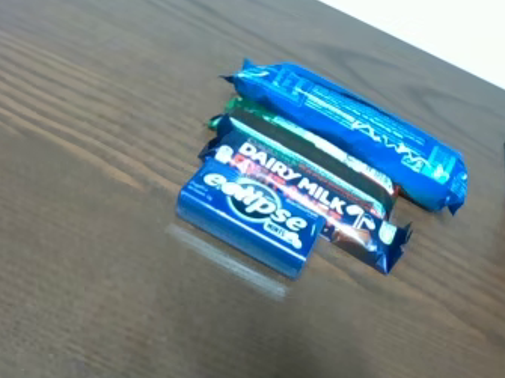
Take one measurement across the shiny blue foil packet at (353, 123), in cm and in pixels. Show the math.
Actual size ≈ 3.7 cm
Opposite edges: (340, 146), (367, 101)
Size in pixels = √((367 − 340)² + (146 − 101)²) = 52 px
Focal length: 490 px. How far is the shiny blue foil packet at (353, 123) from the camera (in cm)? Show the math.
Depth = focal length × actual size ÷ size in pixels = 490 × 3.7 ÷ 52 = 34.9 cm
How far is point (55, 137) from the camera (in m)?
0.285
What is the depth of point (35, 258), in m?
0.235
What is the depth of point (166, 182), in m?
0.292
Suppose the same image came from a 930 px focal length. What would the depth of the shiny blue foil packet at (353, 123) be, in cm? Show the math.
Depth = focal length × actual size ÷ size in pixels = 930 × 3.7 ÷ 52 = 66.2 cm
